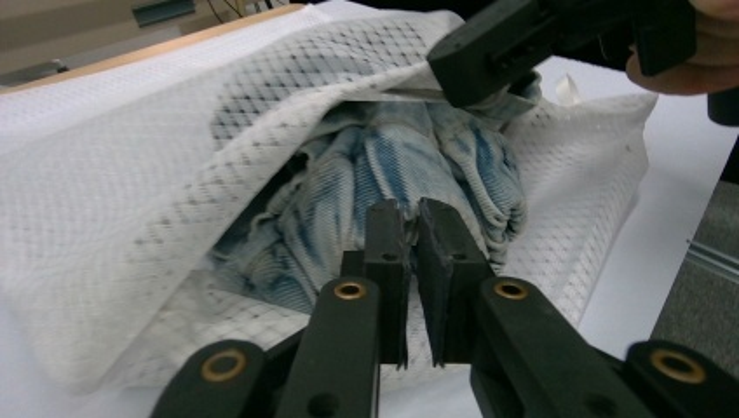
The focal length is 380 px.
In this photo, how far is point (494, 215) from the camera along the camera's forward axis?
145mm

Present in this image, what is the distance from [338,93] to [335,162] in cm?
2.7

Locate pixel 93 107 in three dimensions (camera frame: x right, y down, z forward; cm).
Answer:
(-24.5, -9.1, 33.2)

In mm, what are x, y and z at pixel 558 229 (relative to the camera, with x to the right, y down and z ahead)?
(105, 11, 210)

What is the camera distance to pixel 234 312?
0.488 ft

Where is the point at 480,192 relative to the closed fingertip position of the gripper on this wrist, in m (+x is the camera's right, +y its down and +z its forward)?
(0.033, -0.014, 0.033)

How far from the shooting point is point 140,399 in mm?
156

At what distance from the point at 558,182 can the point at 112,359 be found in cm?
25.2

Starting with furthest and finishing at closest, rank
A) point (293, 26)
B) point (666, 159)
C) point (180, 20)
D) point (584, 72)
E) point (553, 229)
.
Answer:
1. point (180, 20)
2. point (293, 26)
3. point (584, 72)
4. point (666, 159)
5. point (553, 229)

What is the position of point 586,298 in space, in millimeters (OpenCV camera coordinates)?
(106, 44, 184)

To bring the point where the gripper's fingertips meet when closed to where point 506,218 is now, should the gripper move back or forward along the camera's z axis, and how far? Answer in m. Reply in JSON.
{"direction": "forward", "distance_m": 0.034}

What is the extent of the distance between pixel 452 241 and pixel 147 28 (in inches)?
62.86

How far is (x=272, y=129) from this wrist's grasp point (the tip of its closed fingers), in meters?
0.064

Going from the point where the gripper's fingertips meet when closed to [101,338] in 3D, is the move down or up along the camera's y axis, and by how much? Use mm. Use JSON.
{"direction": "down", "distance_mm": 42}

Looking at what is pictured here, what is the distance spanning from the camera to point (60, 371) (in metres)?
0.143

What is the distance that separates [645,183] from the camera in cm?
24.0

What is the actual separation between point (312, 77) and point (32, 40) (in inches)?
56.55

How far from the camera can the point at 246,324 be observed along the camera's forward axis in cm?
14.2

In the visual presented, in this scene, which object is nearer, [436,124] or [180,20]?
[436,124]

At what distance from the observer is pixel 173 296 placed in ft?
0.502

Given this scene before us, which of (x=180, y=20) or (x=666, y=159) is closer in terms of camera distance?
(x=666, y=159)

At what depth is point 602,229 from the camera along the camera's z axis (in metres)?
0.204

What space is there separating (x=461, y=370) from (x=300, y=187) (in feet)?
0.342

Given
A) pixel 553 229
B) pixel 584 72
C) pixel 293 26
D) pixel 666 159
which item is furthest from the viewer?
pixel 293 26

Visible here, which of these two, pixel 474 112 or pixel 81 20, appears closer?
pixel 474 112

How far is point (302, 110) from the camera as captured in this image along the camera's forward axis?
0.142 meters

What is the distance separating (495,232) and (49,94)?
0.418 meters
